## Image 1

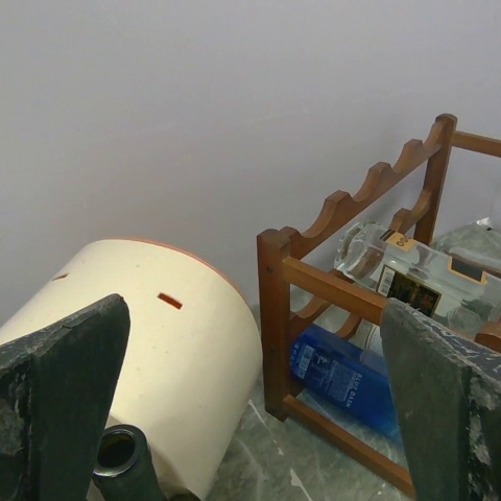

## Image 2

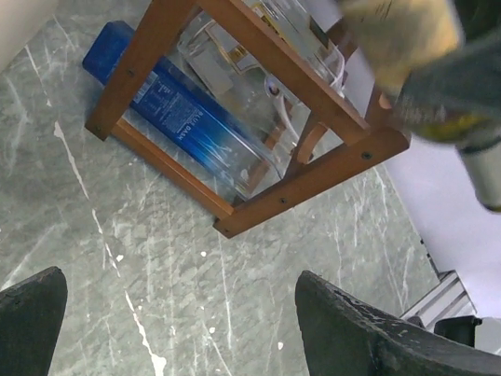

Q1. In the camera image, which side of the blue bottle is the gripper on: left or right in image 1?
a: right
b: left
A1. b

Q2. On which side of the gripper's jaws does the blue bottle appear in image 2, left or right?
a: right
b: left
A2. b

